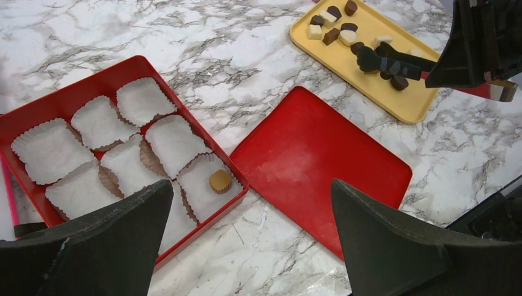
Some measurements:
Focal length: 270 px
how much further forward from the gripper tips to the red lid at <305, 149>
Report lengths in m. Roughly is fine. Around 0.20 meters
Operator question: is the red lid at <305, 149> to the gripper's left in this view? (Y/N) N
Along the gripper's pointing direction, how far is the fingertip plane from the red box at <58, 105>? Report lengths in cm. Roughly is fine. Around 19 centimeters
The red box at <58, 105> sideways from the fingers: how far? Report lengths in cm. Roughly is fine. 26 centimeters left
